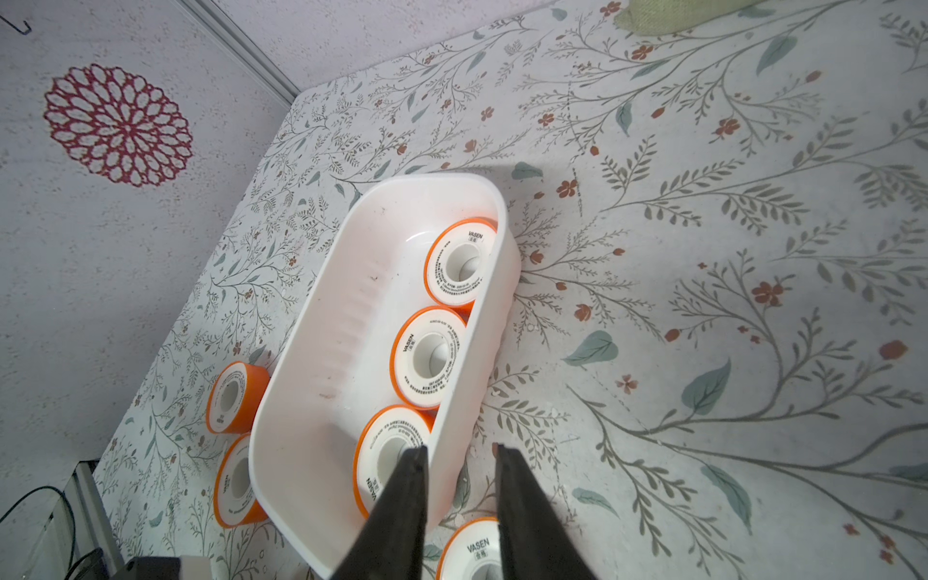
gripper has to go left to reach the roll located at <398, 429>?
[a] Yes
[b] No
[a]
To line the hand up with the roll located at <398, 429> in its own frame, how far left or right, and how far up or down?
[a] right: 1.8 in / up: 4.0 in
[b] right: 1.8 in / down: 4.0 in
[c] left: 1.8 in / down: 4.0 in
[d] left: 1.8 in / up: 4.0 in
[c]
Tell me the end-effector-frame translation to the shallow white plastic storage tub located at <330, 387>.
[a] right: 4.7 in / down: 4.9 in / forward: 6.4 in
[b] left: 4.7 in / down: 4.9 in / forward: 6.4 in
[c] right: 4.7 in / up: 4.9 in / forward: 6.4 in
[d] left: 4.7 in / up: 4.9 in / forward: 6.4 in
[b]
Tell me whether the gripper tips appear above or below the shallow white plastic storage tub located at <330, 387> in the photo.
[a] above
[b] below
[b]
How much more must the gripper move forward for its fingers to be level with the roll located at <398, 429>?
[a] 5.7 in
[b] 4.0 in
[b]
